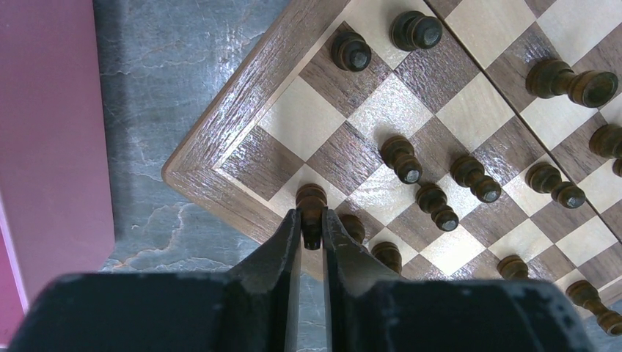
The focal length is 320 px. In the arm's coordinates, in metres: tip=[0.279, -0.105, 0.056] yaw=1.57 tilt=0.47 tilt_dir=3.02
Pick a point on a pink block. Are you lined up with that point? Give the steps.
Pink block: at (57, 229)
Where the gripper would land: (310, 200)
Offset right in the picture ≈ -0.114 m
Offset up in the picture ≈ -0.001 m
Picture right, in the arm's axes = (cos(yaw), sin(yaw)) = (cos(1.57), sin(1.57)) = (0.001, 1.000)
Picture up, in the arm's axes = (-sin(yaw), cos(yaw)) = (-1.000, 0.001)
Move = offset right × picture right + offset up × picture up = -0.114 × (0.001, 1.000) + (-0.001) × (-1.000, 0.001) = (0.001, -0.114) m
Target = tip + move = (0.279, -0.105) + (0.001, -0.114) = (0.280, -0.219) m
Length of the move = √(0.001² + (-0.114)²) = 0.114 m
Lined up (within 0.02 m)? 0.114 ≥ 0.02, so no
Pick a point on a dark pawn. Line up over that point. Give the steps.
Dark pawn: at (467, 168)
Where the gripper would land: (310, 200)
Offset right in the picture ≈ 0.078 m
Offset up in the picture ≈ 0.018 m
Picture right, in the arm's axes = (cos(yaw), sin(yaw)) = (cos(1.57), sin(1.57)) = (0.001, 1.000)
Picture up, in the arm's axes = (-sin(yaw), cos(yaw)) = (-1.000, 0.001)
Move = offset right × picture right + offset up × picture up = 0.078 × (0.001, 1.000) + 0.018 × (-1.000, 0.001) = (-0.018, 0.078) m
Target = tip + move = (0.279, -0.105) + (-0.018, 0.078) = (0.261, -0.027) m
Length of the move = √((-0.018)² + 0.078²) = 0.080 m
Lined up to begin with (within 0.02 m)? 0.080 ≥ 0.02, so no
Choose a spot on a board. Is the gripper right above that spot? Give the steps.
Board: at (301, 117)
Where the gripper would land: (310, 200)
Offset right in the picture ≈ -0.005 m
Offset up in the picture ≈ 0.042 m
Picture right, in the arm's axes = (cos(yaw), sin(yaw)) = (cos(1.57), sin(1.57)) = (0.001, 1.000)
Picture up, in the arm's axes = (-sin(yaw), cos(yaw)) = (-1.000, 0.001)
Move = offset right × picture right + offset up × picture up = -0.005 × (0.001, 1.000) + 0.042 × (-1.000, 0.001) = (-0.042, -0.005) m
Target = tip + move = (0.279, -0.105) + (-0.042, -0.005) = (0.237, -0.110) m
Length of the move = √((-0.042)² + (-0.005)²) = 0.042 m
Lined up (within 0.02 m)? 0.042 ≥ 0.02, so no
